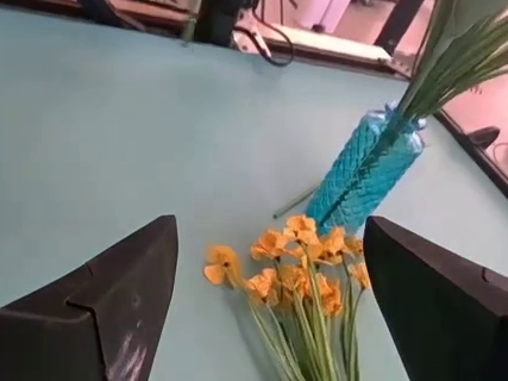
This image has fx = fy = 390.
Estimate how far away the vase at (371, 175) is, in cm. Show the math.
Physical span ~ 5.2 cm
Edges: (339, 155), (390, 188)
Span in pixels = sqrt((390 - 339)**2 + (188 - 155)**2) = 61 px
Distance = focal length * physical span / span in pixels = 390 * 5.2 / 61 = 33.2 cm
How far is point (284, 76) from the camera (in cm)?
57.3
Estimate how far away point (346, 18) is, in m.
3.435
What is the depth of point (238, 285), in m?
0.296
